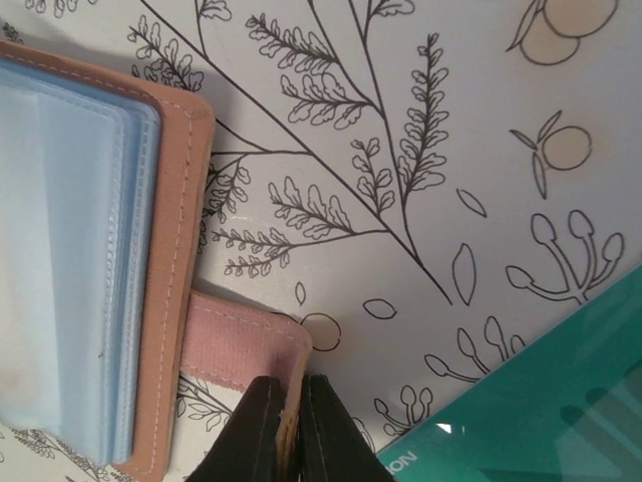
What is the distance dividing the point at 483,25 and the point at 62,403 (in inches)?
4.79

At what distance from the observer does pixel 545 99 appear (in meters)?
0.069

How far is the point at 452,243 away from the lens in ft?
0.258

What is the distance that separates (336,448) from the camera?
0.201ft

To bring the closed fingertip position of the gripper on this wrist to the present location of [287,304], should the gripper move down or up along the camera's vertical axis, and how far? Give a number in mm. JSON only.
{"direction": "up", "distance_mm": 21}

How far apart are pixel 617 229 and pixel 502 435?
0.044 metres

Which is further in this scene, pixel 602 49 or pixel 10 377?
pixel 10 377

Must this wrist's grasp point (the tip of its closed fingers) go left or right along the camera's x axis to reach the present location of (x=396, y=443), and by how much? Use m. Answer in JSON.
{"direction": "right", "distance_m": 0.022}

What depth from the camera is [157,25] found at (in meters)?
0.080

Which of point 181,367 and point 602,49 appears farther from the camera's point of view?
point 181,367

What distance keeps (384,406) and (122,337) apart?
2.35 inches

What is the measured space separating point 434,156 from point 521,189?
1.5 cm

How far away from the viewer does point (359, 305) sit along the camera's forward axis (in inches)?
3.41

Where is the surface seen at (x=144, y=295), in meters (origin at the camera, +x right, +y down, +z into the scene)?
(-0.038, 0.012, 0.091)

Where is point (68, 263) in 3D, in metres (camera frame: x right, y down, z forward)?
(-0.054, 0.005, 0.087)

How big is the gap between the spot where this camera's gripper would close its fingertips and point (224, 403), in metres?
0.020

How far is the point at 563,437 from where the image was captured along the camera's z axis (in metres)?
0.084

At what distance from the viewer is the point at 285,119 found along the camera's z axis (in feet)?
0.261

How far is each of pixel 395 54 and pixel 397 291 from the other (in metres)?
0.042

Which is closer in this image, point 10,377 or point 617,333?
point 617,333

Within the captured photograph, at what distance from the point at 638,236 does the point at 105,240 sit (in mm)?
94

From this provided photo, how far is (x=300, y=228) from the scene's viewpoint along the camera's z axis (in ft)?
0.279

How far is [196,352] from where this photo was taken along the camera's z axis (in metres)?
0.097

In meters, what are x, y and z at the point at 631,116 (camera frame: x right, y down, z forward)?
(0.046, -0.018, 0.067)

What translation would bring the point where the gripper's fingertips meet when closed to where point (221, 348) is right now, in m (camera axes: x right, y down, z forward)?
(-0.017, -0.010, 0.001)
